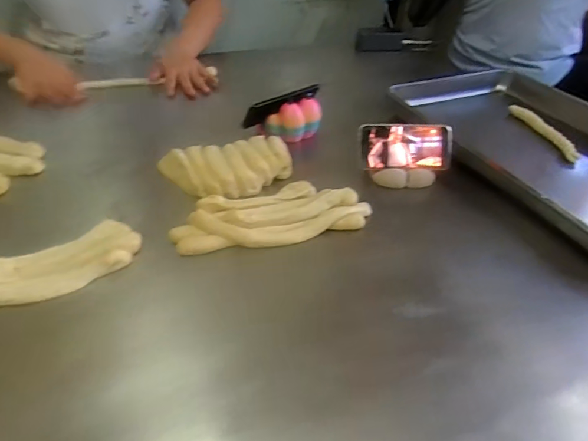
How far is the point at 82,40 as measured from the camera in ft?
3.765

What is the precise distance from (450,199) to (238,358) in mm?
423

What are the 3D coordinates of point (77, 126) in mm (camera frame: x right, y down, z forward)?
(-519, -226, 1108)

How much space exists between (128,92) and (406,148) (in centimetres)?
64.4

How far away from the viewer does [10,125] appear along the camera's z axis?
108.4 centimetres

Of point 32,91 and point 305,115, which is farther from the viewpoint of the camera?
point 32,91

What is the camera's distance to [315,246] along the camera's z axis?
635mm

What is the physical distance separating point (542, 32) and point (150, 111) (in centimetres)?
110.5

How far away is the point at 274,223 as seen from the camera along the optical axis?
619 millimetres

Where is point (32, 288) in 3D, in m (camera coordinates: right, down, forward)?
(-0.302, 0.078, 0.538)

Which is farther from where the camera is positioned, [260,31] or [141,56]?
[260,31]

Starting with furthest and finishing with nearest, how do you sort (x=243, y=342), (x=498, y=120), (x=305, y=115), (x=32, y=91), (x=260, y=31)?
(x=260, y=31) → (x=498, y=120) → (x=32, y=91) → (x=305, y=115) → (x=243, y=342)

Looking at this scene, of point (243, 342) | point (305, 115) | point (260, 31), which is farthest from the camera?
point (260, 31)

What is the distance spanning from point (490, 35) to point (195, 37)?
0.881m

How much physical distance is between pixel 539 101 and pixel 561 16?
433 mm

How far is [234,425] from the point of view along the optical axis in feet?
1.916

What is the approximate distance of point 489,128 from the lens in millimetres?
1100

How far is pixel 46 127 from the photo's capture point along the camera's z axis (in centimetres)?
109.7

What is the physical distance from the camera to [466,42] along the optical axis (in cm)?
140.9

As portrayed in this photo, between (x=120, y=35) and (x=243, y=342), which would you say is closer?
(x=243, y=342)

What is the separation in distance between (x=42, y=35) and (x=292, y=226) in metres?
0.931

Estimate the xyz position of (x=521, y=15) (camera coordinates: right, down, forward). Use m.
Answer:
(0.670, -0.605, 1.281)

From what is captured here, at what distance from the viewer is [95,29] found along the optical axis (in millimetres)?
1160
